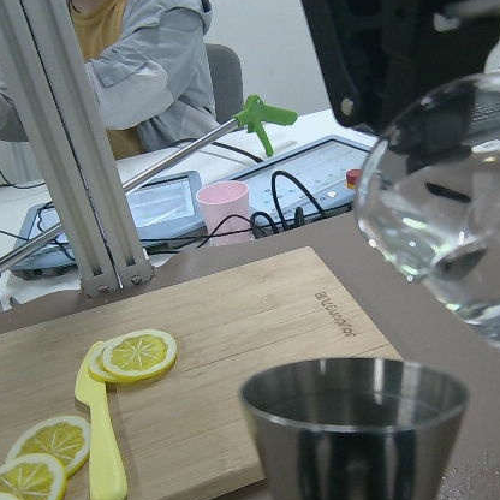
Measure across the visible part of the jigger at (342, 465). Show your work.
True size ≈ 4.1 cm
Endpoints: (262, 465), (445, 465)
Apparent size = 445 - 262 = 183 px
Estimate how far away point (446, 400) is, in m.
0.132
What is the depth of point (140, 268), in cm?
55.7
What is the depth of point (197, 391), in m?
0.413
